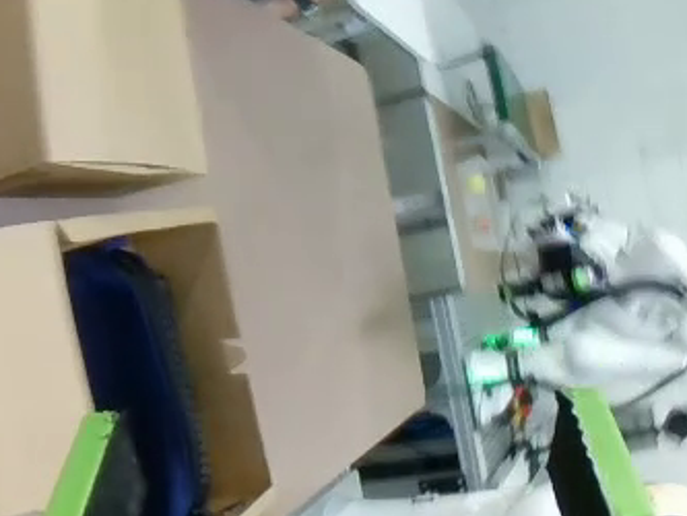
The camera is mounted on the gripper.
I'm trying to tell which is farther from the camera, the spot at pixel 215,475 or the spot at pixel 75,376. the spot at pixel 215,475
I'm trying to tell which is farther from the camera, the spot at pixel 21,34 or the spot at pixel 601,67. the spot at pixel 601,67
I'm trying to tell which is farther from the camera, the spot at pixel 514,178 or the spot at pixel 576,446. the spot at pixel 514,178
Need depth of the spot at pixel 232,318 from the camera. 0.581 meters
How far is the spot at pixel 232,318 located from the spot at pixel 215,475? 0.134 meters
